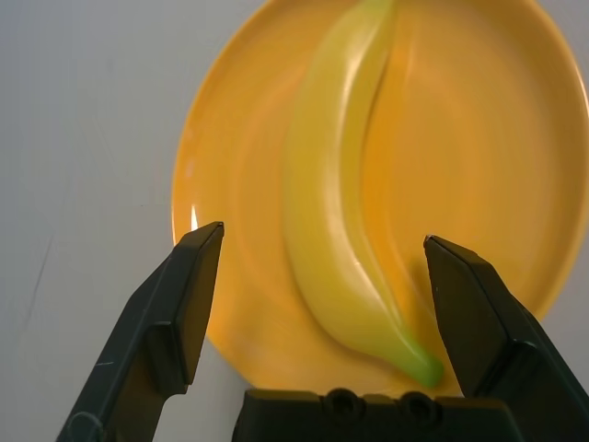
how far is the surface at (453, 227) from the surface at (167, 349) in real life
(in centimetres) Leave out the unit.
10.7
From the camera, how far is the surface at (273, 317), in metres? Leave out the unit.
0.171
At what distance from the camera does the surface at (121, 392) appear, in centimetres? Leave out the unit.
6.5
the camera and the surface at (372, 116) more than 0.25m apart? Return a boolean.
False
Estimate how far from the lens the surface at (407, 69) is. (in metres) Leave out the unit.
0.144
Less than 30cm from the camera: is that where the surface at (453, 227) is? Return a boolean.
True
